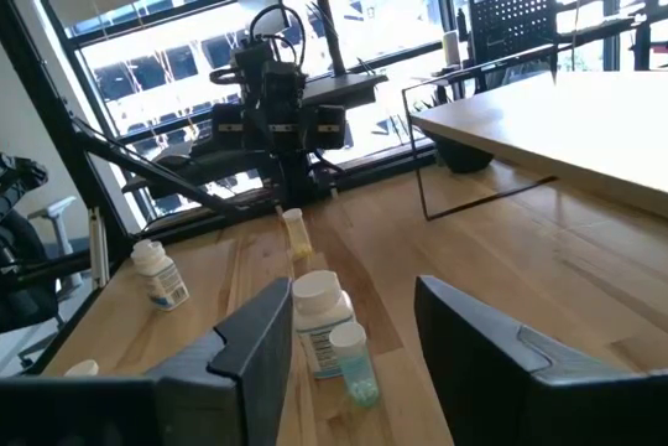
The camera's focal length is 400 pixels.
Listing the white cap at 316,286 and the white labelled bottle at 167,291 by position from left to right, someone accidentally reversed the order. Which ended up last, the white cap at 316,286 or the white labelled bottle at 167,291?
The white labelled bottle.
If a photographer sorted just the white labelled bottle at 167,291 and the white cap at 316,286 into near and far layers, would the white labelled bottle at 167,291 go in the background or the foreground?
The background.
To get the white labelled bottle at 167,291 sharp after focusing on the white cap at 316,286, would the focus have to move closer in?
No.
